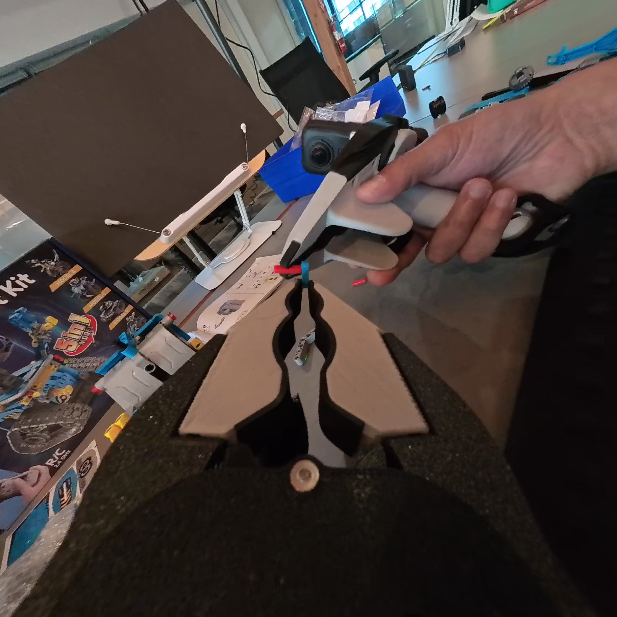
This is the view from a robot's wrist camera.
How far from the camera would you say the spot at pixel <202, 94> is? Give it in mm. The z-distance from the camera to the spot at pixel <202, 94> is 477 mm.
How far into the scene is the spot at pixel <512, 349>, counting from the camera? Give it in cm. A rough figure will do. From the lens, the spot at pixel <512, 349> is about 17 cm away.
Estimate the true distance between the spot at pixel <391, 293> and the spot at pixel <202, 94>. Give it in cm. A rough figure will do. The Euclidean distance from the spot at pixel <391, 293> to the spot at pixel <202, 94> measures 52 cm.
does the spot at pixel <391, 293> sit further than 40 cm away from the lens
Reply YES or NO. NO.
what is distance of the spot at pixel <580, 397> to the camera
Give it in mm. The distance from the camera to the spot at pixel <580, 397> is 120 mm.
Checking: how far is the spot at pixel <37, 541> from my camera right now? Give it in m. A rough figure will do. The z-distance from the camera to the spot at pixel <37, 541> is 0.24 m.
